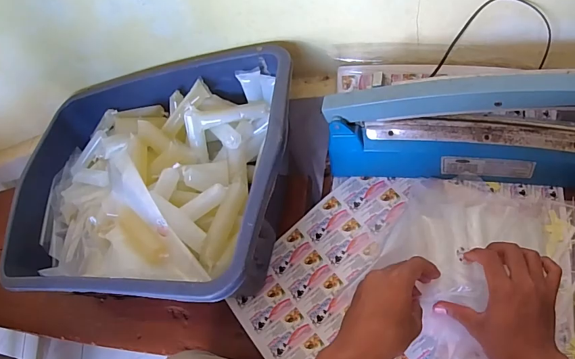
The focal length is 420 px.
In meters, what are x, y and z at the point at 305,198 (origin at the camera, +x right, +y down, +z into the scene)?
(0.027, 0.029, 0.616)

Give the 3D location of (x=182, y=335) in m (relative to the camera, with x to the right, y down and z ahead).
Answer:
(-0.159, 0.213, 0.557)

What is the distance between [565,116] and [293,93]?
411mm

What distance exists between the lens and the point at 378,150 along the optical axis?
1.733 ft

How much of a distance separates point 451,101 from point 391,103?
7.2cm

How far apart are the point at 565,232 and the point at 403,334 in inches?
10.69

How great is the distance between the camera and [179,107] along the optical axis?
629 millimetres

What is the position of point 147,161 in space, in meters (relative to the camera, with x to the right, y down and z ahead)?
(-0.214, -0.035, 0.609)

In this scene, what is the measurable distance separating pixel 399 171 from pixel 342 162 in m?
0.079

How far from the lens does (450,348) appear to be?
0.414m

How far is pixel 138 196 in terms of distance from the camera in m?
0.541

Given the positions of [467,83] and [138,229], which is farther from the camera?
[138,229]

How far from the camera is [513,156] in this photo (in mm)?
472

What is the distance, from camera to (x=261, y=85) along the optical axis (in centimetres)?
60.9

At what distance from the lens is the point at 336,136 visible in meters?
0.526

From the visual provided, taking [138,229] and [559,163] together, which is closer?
[559,163]

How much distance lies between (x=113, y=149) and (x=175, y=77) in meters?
0.160

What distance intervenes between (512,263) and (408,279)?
11.8 centimetres

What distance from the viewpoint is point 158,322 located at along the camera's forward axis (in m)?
0.579

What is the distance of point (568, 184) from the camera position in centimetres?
46.5
